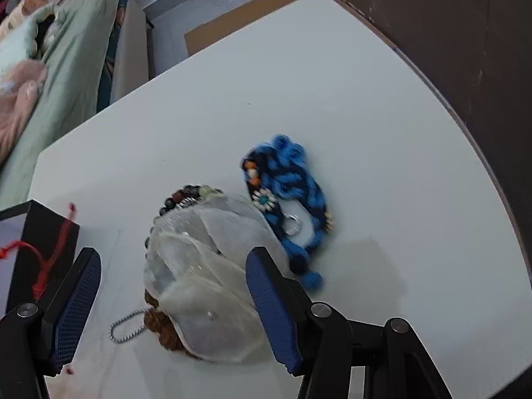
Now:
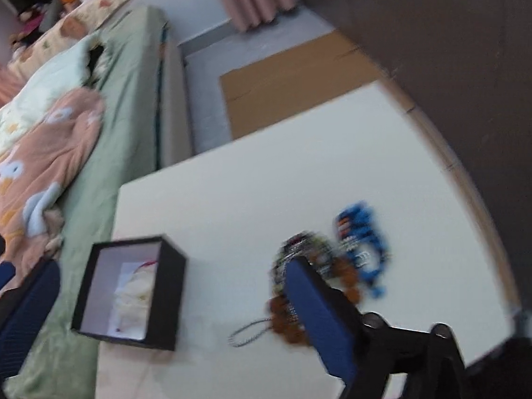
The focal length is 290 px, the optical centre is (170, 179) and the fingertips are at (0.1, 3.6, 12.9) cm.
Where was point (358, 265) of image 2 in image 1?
[283, 234]
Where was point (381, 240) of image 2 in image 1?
[319, 195]
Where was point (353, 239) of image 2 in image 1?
[269, 193]
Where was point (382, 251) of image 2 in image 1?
[322, 213]
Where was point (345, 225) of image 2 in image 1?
[252, 173]
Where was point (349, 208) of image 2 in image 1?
[259, 147]
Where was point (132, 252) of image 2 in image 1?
[17, 223]
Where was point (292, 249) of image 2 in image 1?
[171, 213]
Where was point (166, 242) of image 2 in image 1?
[38, 207]
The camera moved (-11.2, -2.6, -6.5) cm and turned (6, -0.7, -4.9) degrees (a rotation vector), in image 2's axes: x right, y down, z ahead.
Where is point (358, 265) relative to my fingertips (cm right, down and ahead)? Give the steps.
Same point in image 1: (283, 234)
Lens distortion: too large to triangulate
Estimated depth ~ 21.9 cm
Right of the camera ~ 17.4 cm
Down from the camera ~ 8.0 cm
Offset = (right, down, depth) - fingertips = (17.4, 8.0, 21.9) - (0.1, 3.6, 12.9) = (17.3, 4.4, 9.0) cm
Between the fingers? no
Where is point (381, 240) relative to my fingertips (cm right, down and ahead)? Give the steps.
Same point in image 1: (319, 195)
Lens distortion: too large to triangulate
Estimated depth ~ 21.1 cm
Right of the camera ~ 19.4 cm
Down from the camera ~ 5.7 cm
Offset = (right, down, depth) - fingertips = (19.4, 5.7, 21.1) - (0.1, 3.6, 12.9) = (19.3, 2.1, 8.2) cm
Between the fingers? no
